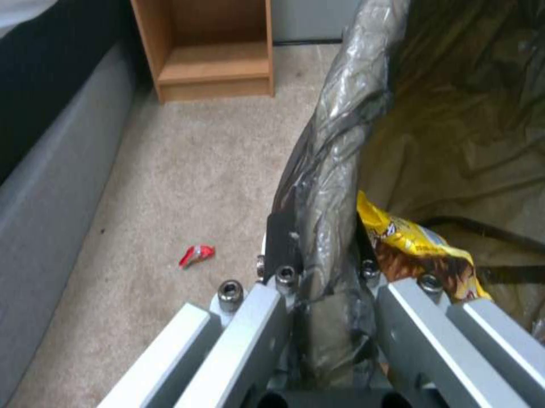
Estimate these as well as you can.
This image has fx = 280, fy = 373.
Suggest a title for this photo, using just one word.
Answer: Cleanup
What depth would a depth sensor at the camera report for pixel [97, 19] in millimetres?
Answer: I'd estimate 692 mm.
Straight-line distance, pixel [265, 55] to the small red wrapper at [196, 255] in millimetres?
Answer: About 618 mm.
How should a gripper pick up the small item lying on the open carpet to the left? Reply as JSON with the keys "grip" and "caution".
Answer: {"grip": "Pinch it gently from above, close to the floor", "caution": "It looks light and thin, so avoid pressing hard into the carpet"}
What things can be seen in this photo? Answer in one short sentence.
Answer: A metal gripper, a small red wrapper on beige carpet, a yellow and brown snack bag, dark plastic sheeting and a wooden shelf unit.
